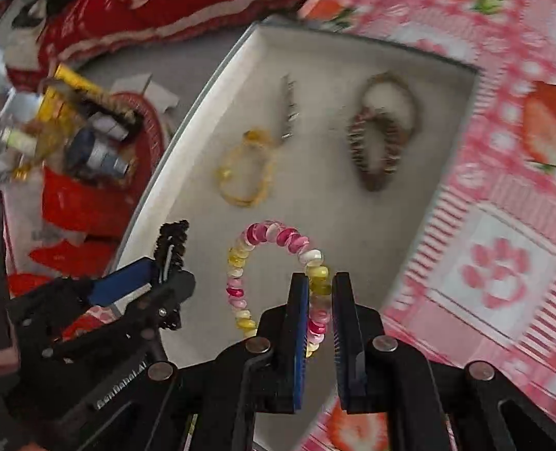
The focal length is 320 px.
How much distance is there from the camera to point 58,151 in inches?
23.17

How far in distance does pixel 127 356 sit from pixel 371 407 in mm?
112

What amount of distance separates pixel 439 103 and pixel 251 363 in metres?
0.21

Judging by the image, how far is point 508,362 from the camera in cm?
14.6

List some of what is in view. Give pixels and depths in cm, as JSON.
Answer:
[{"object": "white tray", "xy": [203, 140], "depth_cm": 28.0}]

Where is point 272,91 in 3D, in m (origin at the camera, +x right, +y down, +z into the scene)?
(-0.007, -0.117, 0.261)

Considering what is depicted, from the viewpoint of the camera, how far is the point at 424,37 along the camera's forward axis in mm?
214

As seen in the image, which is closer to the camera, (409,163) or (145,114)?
(409,163)

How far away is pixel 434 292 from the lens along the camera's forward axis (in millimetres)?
178

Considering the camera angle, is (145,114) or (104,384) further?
(145,114)

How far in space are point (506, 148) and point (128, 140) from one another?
2.372 ft

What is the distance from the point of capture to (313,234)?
0.710ft

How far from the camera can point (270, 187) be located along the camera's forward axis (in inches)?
9.40

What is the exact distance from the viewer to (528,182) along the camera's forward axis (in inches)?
6.33

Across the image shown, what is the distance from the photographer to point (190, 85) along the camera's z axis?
1.15m

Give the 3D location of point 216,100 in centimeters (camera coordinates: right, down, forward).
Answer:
(-5.8, -11.2, 26.9)

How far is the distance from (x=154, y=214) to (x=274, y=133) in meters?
0.13

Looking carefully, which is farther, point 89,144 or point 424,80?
point 89,144
